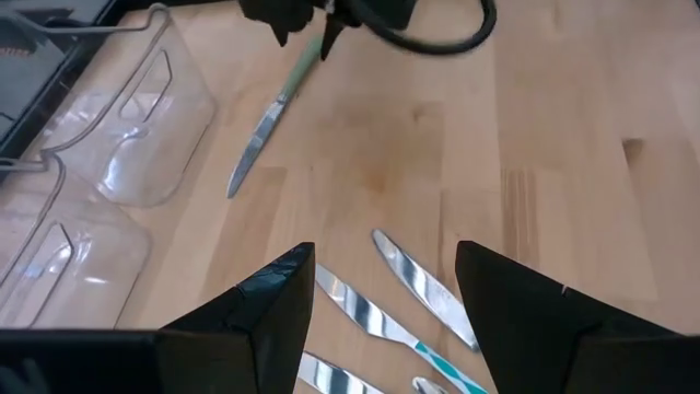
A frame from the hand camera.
Checking: how far is the spot at pixel (x=43, y=201) from my camera right now in cm? Leave out the unit. -> 38
Checking: how far is the spot at pixel (x=649, y=112) from my camera right now in cm? Leave out the unit. -> 29
Checking: how far is the spot at pixel (x=386, y=193) from my camera right now in cm? Leave out the unit. -> 30
Checking: how far is the spot at pixel (x=92, y=240) from my camera right now in cm? Leave out the unit. -> 34
Checking: how far is the spot at pixel (x=203, y=105) from my camera right now in cm? Leave out the unit. -> 38
